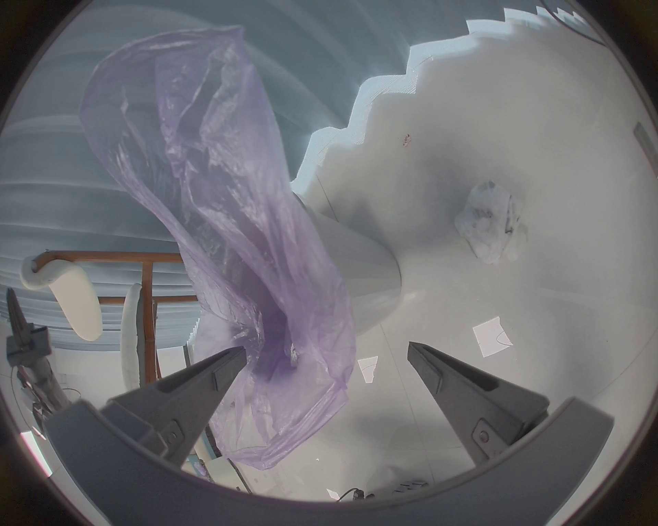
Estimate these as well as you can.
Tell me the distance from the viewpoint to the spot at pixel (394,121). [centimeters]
Maybe 31.9cm.

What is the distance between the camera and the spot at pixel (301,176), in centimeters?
Estimated at 50.7cm.

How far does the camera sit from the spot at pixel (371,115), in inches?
Maybe 14.0in.

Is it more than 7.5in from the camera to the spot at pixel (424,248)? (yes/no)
yes

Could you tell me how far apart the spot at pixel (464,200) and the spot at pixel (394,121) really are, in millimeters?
I'd say 245mm.

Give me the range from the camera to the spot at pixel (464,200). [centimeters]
Depth: 23.2cm.

